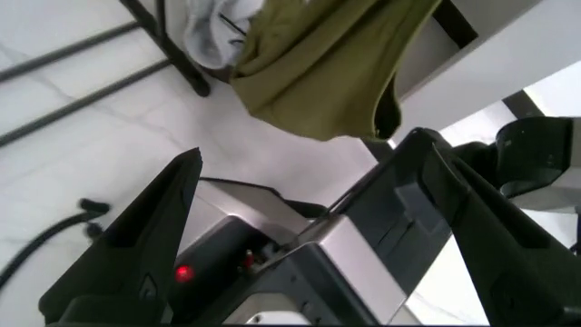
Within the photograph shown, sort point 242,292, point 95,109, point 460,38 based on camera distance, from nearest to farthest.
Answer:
1. point 242,292
2. point 95,109
3. point 460,38

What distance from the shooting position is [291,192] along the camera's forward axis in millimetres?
879

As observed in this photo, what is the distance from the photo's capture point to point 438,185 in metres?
0.216

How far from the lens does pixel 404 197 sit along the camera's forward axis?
38.8 cm

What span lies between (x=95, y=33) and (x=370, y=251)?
0.904 metres

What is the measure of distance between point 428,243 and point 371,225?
0.317ft

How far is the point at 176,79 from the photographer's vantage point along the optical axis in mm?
834

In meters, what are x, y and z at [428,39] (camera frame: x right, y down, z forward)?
(0.609, -0.551, 1.279)

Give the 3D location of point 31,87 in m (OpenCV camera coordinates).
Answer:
(-0.632, -0.190, 0.709)

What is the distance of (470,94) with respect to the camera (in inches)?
27.49

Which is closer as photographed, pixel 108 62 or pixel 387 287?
pixel 387 287

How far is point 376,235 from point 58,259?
68.3cm

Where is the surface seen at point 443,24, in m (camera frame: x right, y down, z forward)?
(0.702, -0.641, 1.332)

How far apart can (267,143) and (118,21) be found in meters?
0.548

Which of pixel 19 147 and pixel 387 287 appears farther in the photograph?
pixel 19 147

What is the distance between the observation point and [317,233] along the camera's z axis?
0.334 m

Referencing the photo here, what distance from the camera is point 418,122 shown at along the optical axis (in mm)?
850

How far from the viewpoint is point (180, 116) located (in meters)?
0.812

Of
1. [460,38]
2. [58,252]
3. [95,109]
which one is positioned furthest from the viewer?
[460,38]

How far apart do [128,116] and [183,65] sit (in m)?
0.207

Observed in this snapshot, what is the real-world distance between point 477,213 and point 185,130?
0.761 meters

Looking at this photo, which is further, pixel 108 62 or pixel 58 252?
pixel 108 62

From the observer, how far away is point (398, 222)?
379 mm
